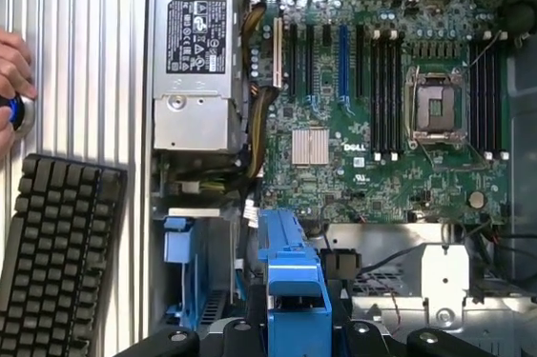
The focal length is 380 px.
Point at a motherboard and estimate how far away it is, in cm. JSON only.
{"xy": [389, 115], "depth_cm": 46.4}
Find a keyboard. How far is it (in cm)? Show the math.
Location: (69, 205)
Edges: (4, 263), (102, 283)
Apparent span = √((102 - 4)² + (283 - 263)²) = 100 px
Real span ≈ 12.4 cm
Depth = focal length · real span / apparent span = 380 · 12.4 / 100 = 47.1 cm
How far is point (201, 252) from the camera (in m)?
0.394
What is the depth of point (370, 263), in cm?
47.0
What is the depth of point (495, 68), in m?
0.464
